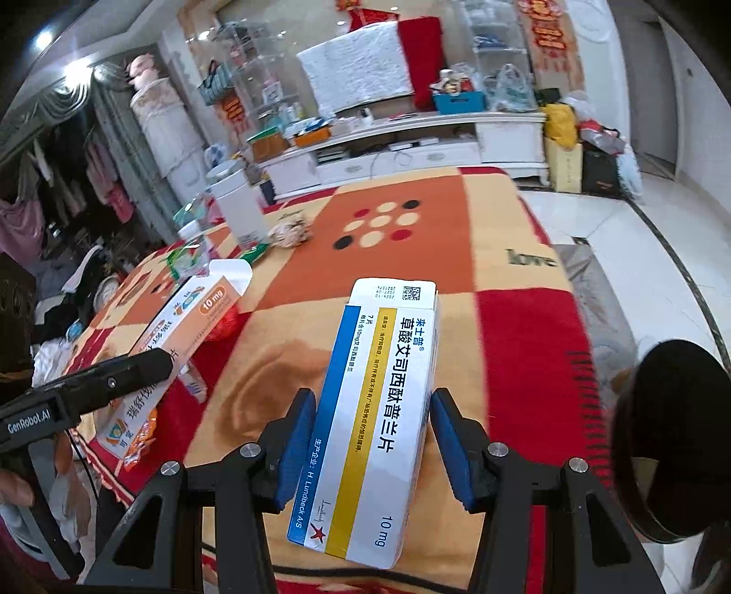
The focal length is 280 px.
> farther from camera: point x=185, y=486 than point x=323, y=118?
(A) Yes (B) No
(B) No
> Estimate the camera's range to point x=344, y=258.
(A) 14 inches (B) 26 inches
(A) 14 inches
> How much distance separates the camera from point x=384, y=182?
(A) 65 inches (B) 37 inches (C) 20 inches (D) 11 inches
(C) 20 inches
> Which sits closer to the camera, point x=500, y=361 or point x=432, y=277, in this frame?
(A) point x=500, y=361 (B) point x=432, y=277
(A) point x=500, y=361
